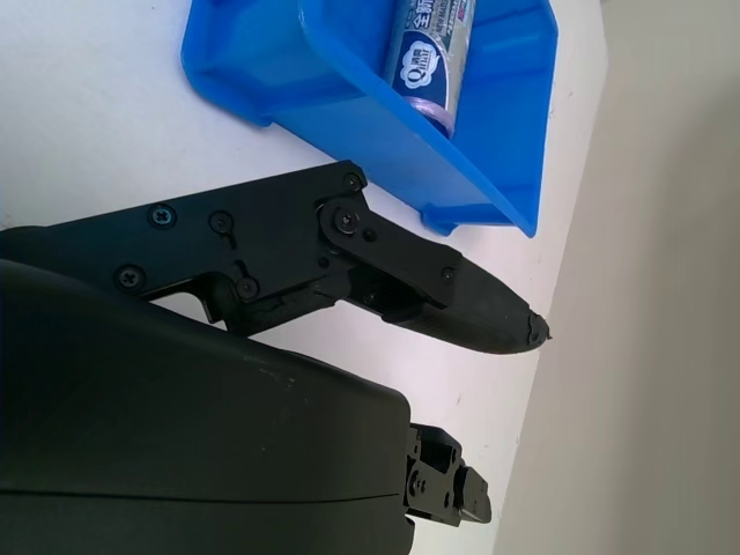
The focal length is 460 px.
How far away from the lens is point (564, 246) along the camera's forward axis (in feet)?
1.885

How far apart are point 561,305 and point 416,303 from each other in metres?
0.500

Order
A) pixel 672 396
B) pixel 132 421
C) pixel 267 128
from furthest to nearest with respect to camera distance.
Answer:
pixel 672 396, pixel 267 128, pixel 132 421

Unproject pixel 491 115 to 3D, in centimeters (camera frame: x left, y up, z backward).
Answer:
(-8.1, 11.8, -32.7)

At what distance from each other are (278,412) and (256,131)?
0.541 ft

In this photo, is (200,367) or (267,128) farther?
(267,128)

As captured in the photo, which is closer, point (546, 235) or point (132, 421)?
point (132, 421)

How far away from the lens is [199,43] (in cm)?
17.1

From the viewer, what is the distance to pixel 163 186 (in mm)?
172

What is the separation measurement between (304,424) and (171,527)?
0.022 m

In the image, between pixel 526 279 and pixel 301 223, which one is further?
pixel 526 279

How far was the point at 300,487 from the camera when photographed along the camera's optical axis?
2.76 inches

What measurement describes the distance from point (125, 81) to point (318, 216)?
12.4 centimetres

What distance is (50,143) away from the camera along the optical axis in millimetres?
143

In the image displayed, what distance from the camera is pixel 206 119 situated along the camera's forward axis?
0.184 metres

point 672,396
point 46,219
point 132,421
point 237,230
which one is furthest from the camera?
point 672,396

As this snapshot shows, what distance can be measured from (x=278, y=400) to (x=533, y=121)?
11.59 inches

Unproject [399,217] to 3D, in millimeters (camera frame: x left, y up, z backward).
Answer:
(-13, 39, -291)

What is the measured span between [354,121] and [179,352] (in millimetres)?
147

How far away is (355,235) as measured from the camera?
0.085 metres

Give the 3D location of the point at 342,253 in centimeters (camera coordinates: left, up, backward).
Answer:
(0.7, 0.5, -8.5)

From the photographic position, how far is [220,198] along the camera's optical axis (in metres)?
0.073

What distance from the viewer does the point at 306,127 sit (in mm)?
205
